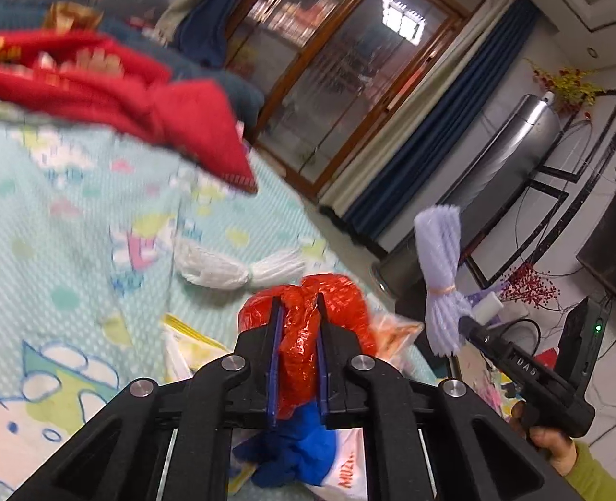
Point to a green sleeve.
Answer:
(602, 483)

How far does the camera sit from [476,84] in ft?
5.338

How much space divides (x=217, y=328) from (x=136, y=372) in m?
0.085

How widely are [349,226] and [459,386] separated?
234.4cm

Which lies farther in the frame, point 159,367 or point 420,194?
point 420,194

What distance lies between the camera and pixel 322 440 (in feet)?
0.485

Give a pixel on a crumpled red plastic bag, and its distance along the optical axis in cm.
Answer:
(309, 316), 10.5 cm

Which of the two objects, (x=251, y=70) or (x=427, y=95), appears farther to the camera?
(x=251, y=70)

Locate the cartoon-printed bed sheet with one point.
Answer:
(31, 244)

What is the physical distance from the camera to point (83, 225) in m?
0.193

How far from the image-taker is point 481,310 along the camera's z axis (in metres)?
1.092

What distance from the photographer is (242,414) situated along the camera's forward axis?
0.063 meters

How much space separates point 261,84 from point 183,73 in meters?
1.091

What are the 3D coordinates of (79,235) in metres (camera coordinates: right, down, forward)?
(-0.182, -0.010, 0.185)

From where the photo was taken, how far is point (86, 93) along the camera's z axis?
26.5 centimetres

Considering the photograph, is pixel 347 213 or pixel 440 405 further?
pixel 347 213

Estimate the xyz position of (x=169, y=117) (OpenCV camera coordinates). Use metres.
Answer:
(-0.200, -0.192, 0.363)

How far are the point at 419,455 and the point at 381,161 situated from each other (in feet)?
7.006

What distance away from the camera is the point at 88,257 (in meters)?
0.179

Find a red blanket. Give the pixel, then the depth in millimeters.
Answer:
[79, 76], 265 millimeters

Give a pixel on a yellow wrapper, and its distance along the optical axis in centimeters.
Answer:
[189,339], 18.8 centimeters

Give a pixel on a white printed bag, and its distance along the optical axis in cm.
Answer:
(343,474), 16.2 cm

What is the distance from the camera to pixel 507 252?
1.539 meters
